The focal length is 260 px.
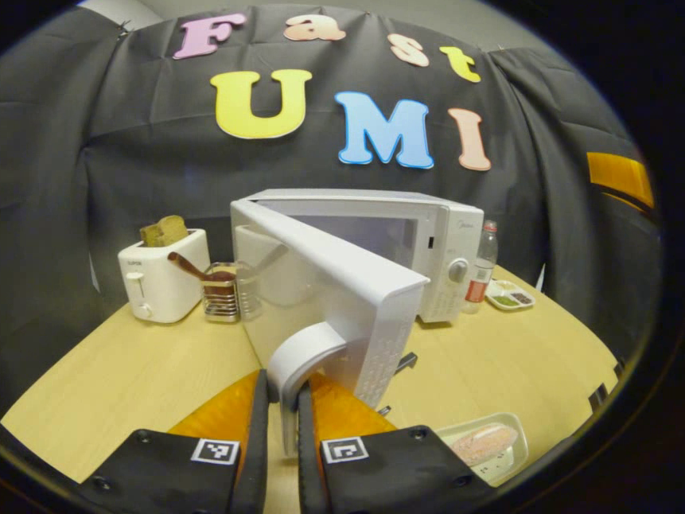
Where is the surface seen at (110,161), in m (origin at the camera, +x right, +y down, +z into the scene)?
(-0.757, -0.385, 0.528)

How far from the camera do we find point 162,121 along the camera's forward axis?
0.580 meters

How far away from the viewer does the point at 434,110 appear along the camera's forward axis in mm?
831

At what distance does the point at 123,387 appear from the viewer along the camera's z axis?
233mm

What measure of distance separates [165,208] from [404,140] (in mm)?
902

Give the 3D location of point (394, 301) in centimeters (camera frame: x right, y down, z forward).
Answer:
(2.3, 2.2, 10.8)

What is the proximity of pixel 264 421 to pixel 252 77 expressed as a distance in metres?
1.023

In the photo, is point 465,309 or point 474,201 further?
point 474,201

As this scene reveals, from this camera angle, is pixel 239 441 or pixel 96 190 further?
pixel 96 190

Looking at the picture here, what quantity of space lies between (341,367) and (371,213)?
1.091ft

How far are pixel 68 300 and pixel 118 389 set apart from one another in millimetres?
552

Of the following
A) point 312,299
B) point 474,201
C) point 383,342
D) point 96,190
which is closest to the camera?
point 383,342

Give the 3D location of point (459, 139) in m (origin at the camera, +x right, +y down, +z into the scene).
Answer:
(0.527, -0.543, 0.886)

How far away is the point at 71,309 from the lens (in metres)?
0.433

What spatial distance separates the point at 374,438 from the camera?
0.069 metres

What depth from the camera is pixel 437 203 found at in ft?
1.472

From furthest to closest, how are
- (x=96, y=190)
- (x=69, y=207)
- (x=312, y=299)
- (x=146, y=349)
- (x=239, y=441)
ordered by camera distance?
(x=96, y=190), (x=69, y=207), (x=146, y=349), (x=312, y=299), (x=239, y=441)

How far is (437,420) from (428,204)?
40.4 cm

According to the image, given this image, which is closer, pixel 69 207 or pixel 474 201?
pixel 69 207

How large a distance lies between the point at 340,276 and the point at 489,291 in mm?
722

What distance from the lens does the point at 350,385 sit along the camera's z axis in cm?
12.4

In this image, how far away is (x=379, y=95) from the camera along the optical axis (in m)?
0.781

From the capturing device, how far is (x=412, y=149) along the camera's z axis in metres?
0.874
